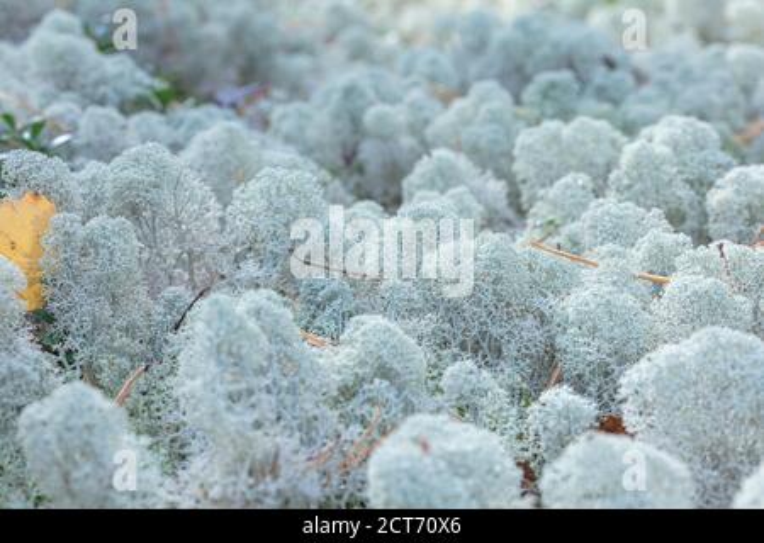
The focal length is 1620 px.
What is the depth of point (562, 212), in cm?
66.2
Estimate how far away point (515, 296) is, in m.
0.544
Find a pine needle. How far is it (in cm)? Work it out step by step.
Pixel: (595, 263)
Opposite edges: (530, 245), (669, 282)
Size in pixels = √((669 - 530)² + (282 - 245)²) = 144 px
True size ≈ 5.0 cm
Depth = focal length × true size / size in pixels = 1620 × 5.0 / 144 = 56.2 cm
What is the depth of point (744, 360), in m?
0.469
